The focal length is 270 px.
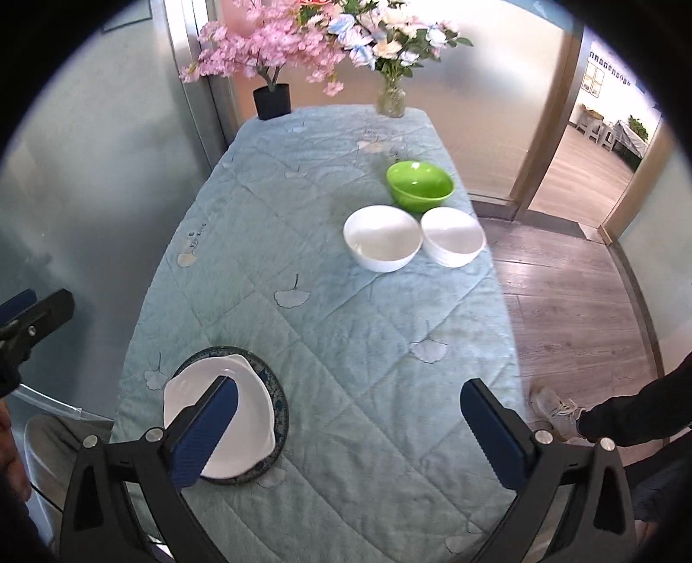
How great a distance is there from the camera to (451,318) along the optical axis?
1.145 feet

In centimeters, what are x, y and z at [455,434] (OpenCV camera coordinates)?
(12.9, 16.3, 27.0)

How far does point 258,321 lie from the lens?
353 millimetres

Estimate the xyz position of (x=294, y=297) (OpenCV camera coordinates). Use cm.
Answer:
(-7.6, -0.2, 37.1)

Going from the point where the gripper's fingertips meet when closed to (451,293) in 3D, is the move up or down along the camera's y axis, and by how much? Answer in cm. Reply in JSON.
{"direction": "up", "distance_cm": 4.4}

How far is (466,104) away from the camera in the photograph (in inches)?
30.33

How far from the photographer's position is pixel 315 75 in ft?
2.153

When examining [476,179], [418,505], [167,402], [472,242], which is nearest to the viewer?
[418,505]

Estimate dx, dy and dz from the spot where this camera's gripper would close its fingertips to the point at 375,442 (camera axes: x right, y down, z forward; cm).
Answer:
(3.1, 12.9, 14.3)

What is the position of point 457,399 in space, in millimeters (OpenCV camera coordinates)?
(137, 124, 293)

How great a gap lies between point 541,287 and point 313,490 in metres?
1.198

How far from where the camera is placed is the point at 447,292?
370 mm

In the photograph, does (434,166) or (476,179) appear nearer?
(434,166)

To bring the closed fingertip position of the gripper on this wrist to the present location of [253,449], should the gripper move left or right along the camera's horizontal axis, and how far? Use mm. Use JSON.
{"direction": "left", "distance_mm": 107}

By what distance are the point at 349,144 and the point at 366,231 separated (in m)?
0.340

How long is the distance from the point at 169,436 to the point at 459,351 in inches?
13.16

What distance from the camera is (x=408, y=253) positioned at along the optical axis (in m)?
0.379

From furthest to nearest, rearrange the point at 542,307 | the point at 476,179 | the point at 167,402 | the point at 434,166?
the point at 476,179, the point at 542,307, the point at 434,166, the point at 167,402

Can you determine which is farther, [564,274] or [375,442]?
[564,274]

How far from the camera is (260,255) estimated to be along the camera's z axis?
1.352 ft

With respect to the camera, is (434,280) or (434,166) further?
(434,166)

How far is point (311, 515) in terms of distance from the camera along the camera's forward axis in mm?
226

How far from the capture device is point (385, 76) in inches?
23.49

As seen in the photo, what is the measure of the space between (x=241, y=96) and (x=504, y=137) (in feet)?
3.674

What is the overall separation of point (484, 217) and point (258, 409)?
1316mm

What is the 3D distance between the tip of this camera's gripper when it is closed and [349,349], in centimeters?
20.4

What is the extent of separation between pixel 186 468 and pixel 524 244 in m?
1.429
